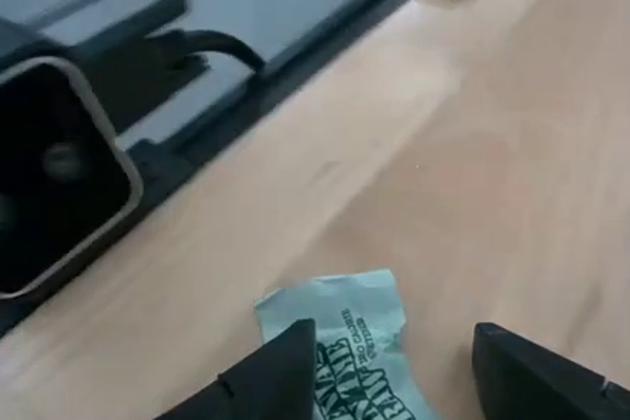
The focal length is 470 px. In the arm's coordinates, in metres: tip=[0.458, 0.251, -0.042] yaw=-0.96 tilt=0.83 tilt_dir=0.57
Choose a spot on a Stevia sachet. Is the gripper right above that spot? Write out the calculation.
Stevia sachet: at (367, 387)
Spot straight below the gripper: (391, 343)
Offset right in the picture: about -0.007 m
Offset up in the picture: about -0.011 m
Picture right, in the arm's axes = (cos(yaw), sin(yaw)) = (cos(-0.96), sin(-0.96)) = (0.574, -0.819)
Picture up, in the arm's axes = (-sin(yaw), cos(yaw)) = (0.819, 0.574)
Move = offset right * picture right + offset up * picture up = -0.007 * (0.574, -0.819) + (-0.011) * (0.819, 0.574) = (-0.013, -0.001) m
Target = tip + move = (0.458, 0.251) + (-0.013, -0.001) = (0.445, 0.250) m
Distance to move = sqrt((-0.013)^2 + (-0.001)^2) = 0.013 m
Lined up (within 0.02 m)? 0.013 < 0.02, so yes
